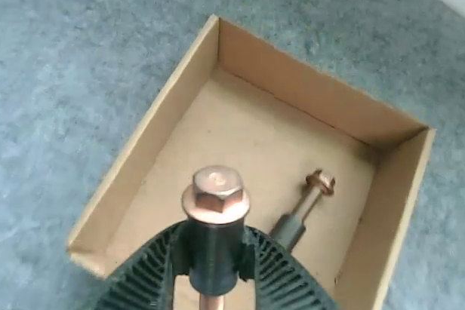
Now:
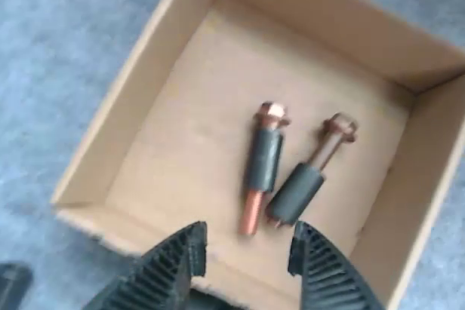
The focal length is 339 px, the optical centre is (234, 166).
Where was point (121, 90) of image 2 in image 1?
[132, 148]
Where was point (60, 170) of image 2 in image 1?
[69, 219]
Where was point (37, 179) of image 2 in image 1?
[48, 227]
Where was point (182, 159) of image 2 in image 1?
[179, 208]
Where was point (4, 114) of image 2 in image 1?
[23, 169]
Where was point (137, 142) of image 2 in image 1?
[140, 193]
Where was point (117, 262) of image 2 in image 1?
hidden
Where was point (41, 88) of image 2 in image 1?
[59, 148]
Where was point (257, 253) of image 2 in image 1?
[246, 295]
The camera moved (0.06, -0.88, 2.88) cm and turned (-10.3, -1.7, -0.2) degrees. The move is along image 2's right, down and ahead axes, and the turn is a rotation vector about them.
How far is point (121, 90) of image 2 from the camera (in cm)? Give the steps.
Same point in image 1: (132, 148)
Lens distortion: small
Corrected for the turn = (132, 148) rotated by (10.3, 1.7, 0.2) degrees = (141, 86)
Disparity in x = 141 - 121 = 20 px
Pixels from centre = 141 - 234 = -93 px
Depth = (focal length * move right - pixels from centre * move ahead) / disparity = (339 * 0.06 - (-93) * 2.88) / 20 = (20.34 - (-267.84)) / 20 = 288.18 / 20 = 14.4 cm
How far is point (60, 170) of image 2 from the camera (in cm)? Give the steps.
Same point in image 1: (69, 219)
Lens distortion: small
Corrected for the turn = (69, 219) rotated by (10.3, 1.7, 0.2) degrees = (83, 157)
Disparity in x = 83 - 60 = 23 px
Pixels from centre = 83 - 234 = -151 px
Depth = (focal length * move right - pixels from centre * move ahead) / disparity = (339 * 0.06 - (-151) * 2.88) / 23 = (20.34 - (-434.88)) / 23 = 455.22 / 23 = 19.8 cm
